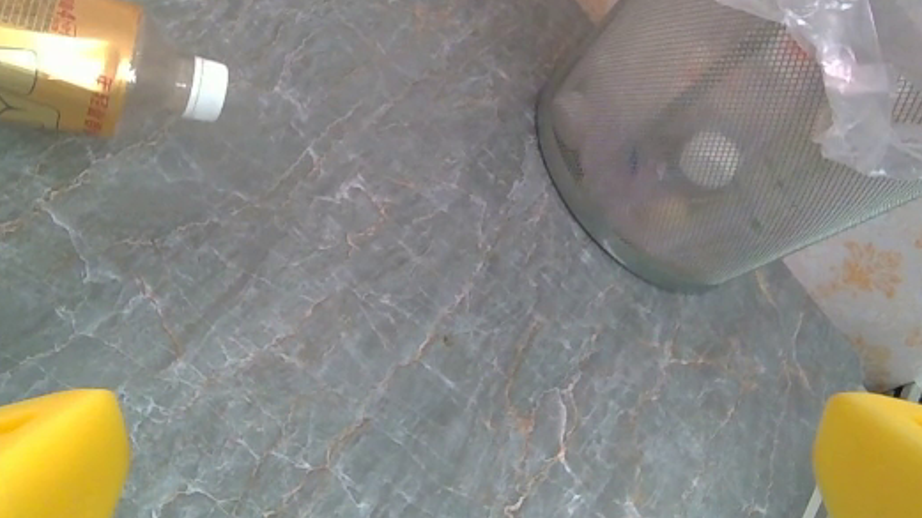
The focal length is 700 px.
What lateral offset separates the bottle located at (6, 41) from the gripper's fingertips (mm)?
Left by 184 mm.
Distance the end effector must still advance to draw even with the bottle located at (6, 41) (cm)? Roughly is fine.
Roughly 20 cm.
